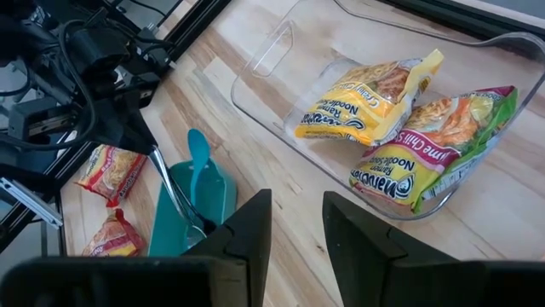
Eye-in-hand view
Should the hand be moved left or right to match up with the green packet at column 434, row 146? right
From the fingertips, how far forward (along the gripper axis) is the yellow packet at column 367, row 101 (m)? 0.175
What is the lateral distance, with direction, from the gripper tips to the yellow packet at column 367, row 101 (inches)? 3.2 to the right
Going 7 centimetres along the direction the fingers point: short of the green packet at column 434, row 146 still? yep
